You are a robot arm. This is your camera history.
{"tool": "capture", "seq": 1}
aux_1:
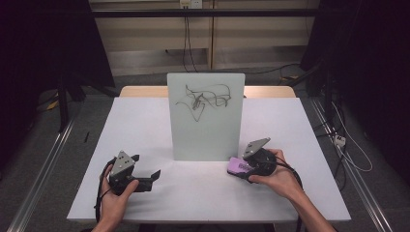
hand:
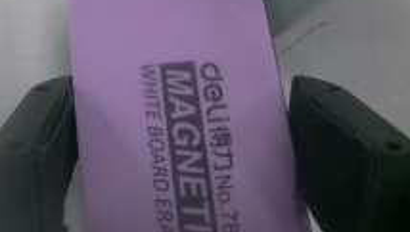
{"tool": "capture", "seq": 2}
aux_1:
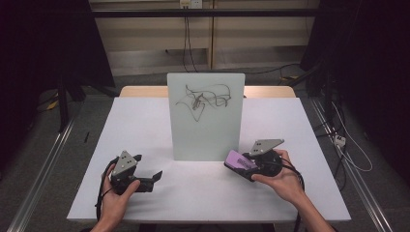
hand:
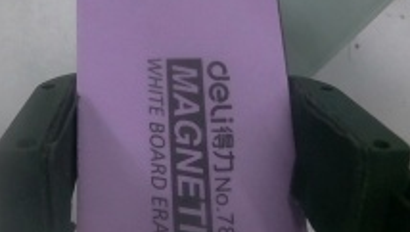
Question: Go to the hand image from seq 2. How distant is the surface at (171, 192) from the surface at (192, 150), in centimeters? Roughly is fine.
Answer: about 1 cm

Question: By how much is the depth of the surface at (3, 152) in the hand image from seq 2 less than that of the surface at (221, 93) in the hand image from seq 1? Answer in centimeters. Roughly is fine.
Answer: 2 cm

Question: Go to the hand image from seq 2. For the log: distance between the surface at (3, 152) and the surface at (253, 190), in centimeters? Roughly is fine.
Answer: about 5 cm

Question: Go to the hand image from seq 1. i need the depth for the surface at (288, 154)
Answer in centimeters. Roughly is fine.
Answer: about 9 cm

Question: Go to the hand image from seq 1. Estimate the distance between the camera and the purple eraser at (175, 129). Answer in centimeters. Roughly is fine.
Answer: about 8 cm

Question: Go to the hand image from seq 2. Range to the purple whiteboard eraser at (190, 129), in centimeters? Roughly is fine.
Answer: about 8 cm

